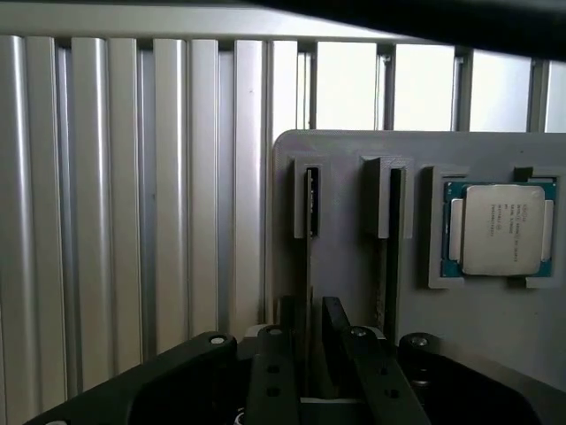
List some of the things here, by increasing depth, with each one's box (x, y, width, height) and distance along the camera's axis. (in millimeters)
1. computer processor chip: [461, 184, 84, 92]; 159 mm
2. gray plastic tray: [271, 131, 295, 259]; 173 mm

